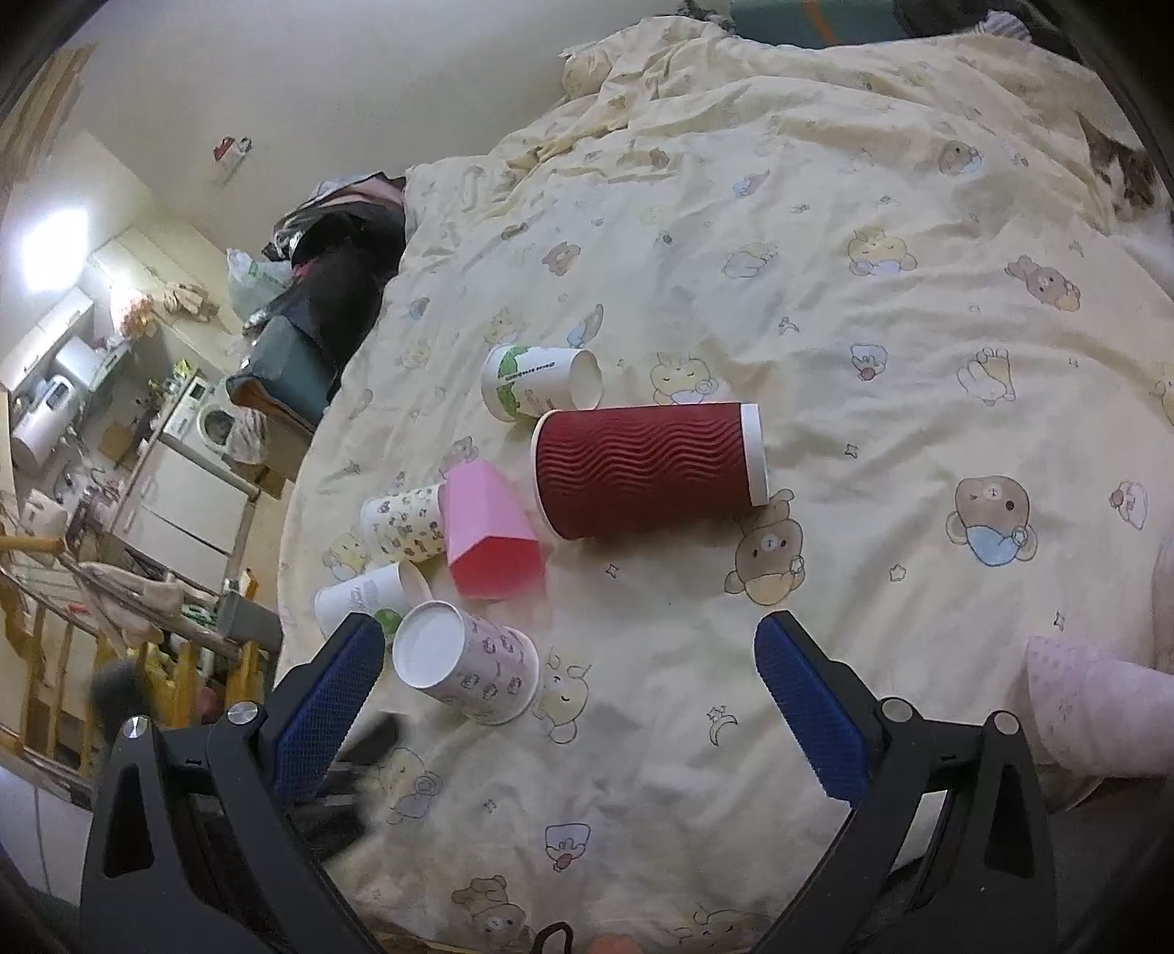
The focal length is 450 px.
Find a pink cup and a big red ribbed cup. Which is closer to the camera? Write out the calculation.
Pink cup: pixel (489, 540), depth: about 27.8 cm
Big red ribbed cup: pixel (650, 469), depth: about 23.7 cm
Comparison: 23.7 < 27.8
Closer to the camera: big red ribbed cup
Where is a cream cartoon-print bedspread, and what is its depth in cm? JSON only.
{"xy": [881, 293], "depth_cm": 25.0}
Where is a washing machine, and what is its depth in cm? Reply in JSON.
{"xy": [210, 421], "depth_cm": 223.9}
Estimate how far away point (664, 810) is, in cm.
17.7
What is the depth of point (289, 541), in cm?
46.4
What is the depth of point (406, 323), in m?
0.630
